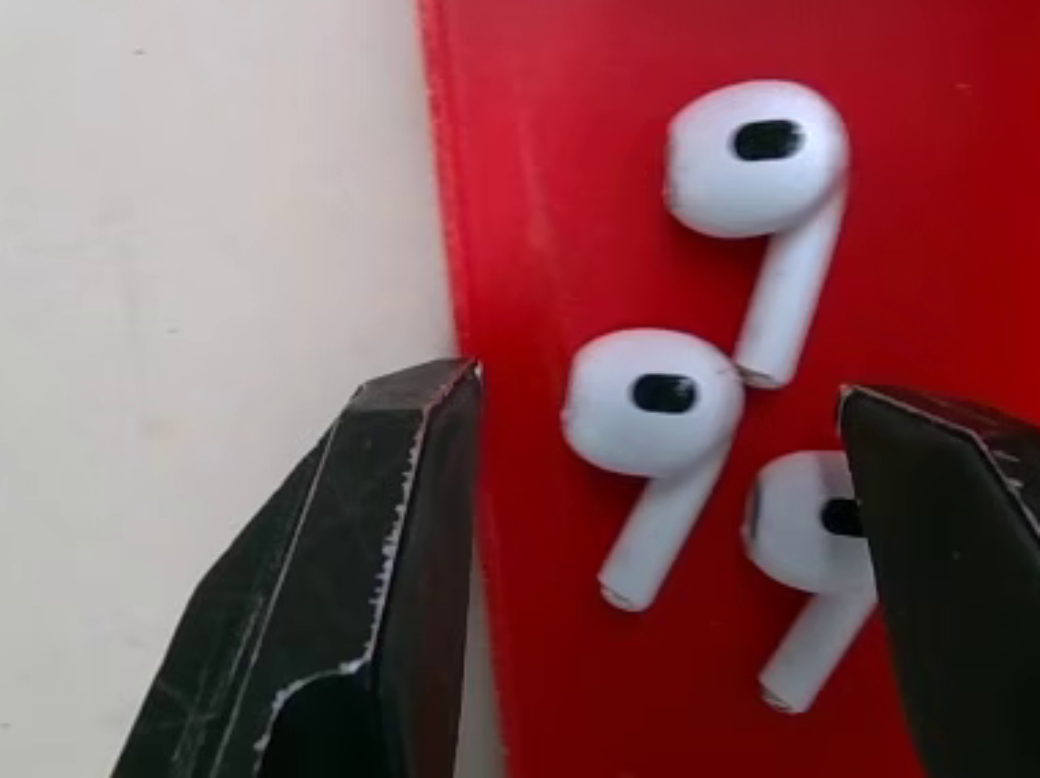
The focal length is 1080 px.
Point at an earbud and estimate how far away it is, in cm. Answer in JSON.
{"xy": [754, 148], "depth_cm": 10.0}
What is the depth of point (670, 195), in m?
0.106
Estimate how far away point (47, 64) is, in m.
0.109
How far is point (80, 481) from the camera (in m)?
0.117
